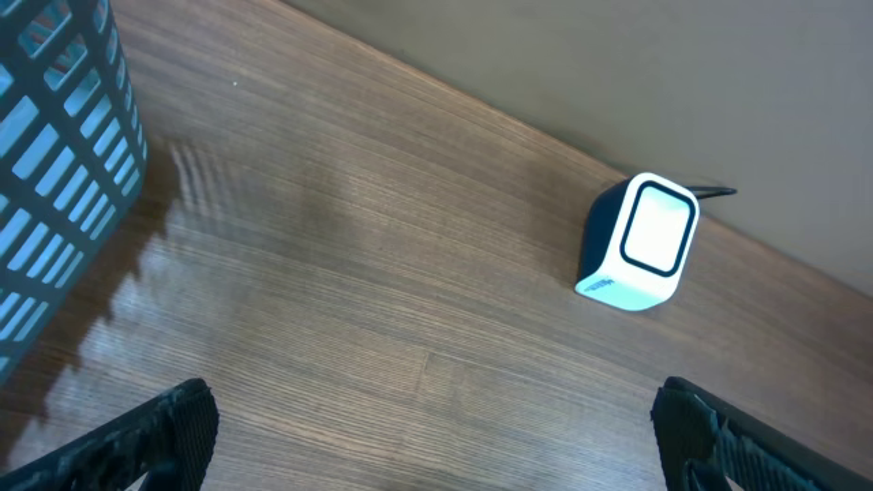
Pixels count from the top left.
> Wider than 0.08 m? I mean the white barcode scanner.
yes
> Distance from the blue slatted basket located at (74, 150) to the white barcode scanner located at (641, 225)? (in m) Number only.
0.436
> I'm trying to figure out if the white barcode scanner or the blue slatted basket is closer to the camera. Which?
blue slatted basket
